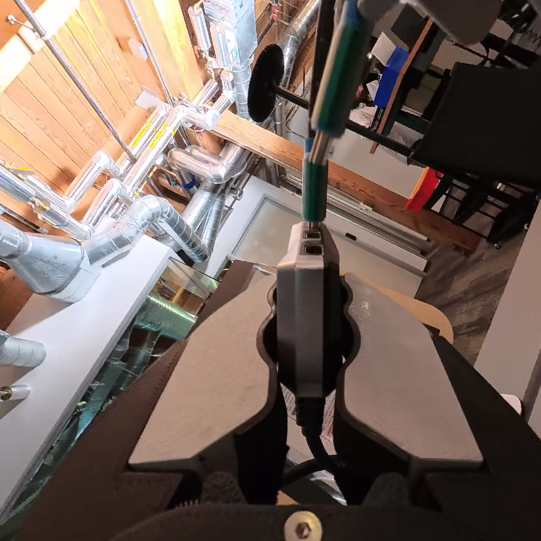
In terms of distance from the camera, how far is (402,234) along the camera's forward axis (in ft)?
15.752

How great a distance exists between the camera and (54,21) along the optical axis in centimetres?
225.9

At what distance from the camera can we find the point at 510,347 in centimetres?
47.4

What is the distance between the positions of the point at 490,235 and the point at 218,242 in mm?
3074

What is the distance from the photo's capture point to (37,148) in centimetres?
284.0

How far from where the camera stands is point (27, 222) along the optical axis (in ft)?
9.714

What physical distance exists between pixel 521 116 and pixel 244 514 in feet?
3.916

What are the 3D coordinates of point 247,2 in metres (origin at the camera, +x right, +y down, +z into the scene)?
(-0.127, -2.044, 2.838)

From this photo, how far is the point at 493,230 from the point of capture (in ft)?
7.738

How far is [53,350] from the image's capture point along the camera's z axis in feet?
9.193

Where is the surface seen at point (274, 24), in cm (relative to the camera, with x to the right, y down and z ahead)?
(12.1, -281.6, 419.3)

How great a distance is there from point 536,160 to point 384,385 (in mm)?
1034

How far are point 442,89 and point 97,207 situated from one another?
9.418 ft

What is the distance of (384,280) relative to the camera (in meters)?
4.210

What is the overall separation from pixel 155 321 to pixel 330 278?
4.487m

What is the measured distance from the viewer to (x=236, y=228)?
445.4cm

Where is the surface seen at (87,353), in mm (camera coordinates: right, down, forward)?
(-1392, 682, 2771)

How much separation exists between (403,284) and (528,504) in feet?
14.714
